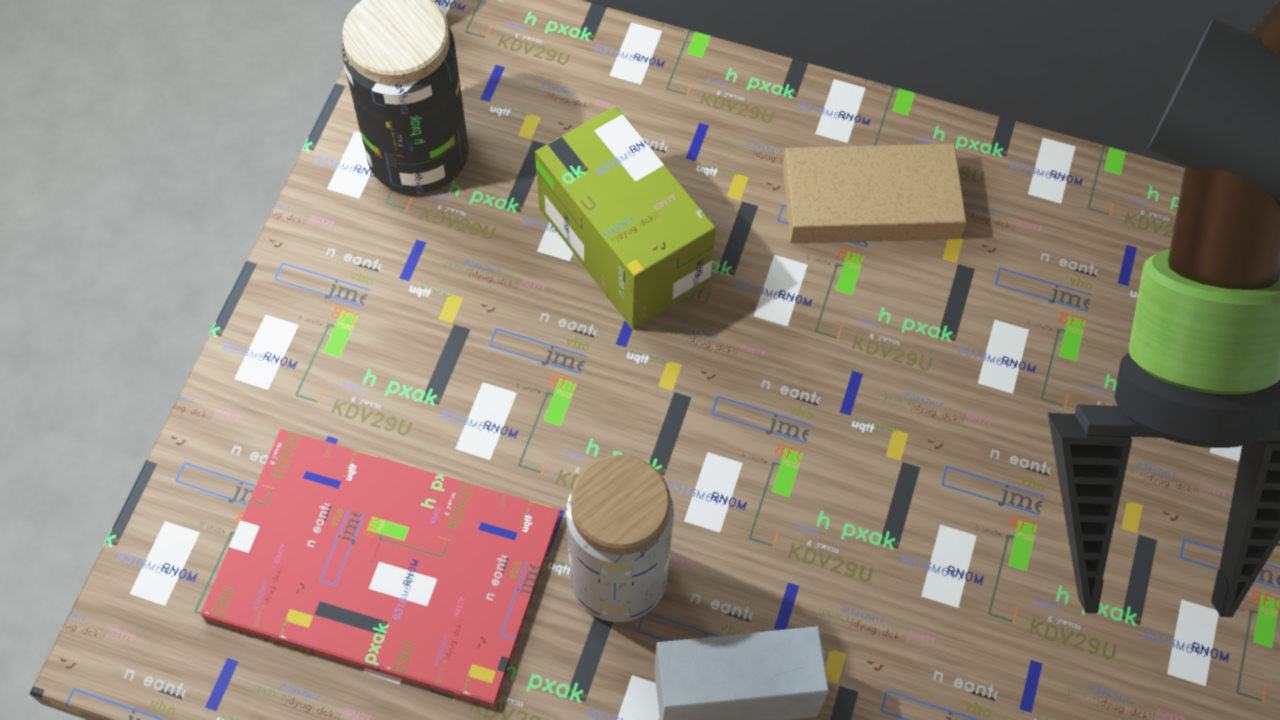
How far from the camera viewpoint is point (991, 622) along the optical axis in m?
1.097

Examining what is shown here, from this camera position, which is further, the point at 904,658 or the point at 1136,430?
the point at 904,658

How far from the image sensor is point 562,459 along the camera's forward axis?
114.2cm

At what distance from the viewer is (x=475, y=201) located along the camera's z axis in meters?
1.232

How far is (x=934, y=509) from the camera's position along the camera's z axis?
1.131 metres

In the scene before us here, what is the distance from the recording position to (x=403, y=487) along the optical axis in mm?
1119

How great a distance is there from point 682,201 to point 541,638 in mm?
312

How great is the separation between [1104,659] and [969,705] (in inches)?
3.81

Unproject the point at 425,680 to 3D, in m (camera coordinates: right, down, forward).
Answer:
(-0.137, 0.205, 1.061)

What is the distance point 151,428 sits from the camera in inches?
75.01

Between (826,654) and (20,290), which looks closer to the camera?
(826,654)

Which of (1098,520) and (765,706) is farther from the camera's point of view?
(765,706)

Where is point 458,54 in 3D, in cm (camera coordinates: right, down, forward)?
(-14.1, -23.8, 129.0)

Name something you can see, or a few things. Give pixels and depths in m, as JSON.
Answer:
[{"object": "box", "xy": [624, 216], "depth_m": 1.136}, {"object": "book", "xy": [384, 566], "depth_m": 1.095}]

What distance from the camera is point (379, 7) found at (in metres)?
1.121

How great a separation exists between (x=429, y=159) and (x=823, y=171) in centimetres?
28.8

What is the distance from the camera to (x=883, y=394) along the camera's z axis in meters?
1.169

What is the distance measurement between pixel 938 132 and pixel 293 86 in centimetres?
109.8
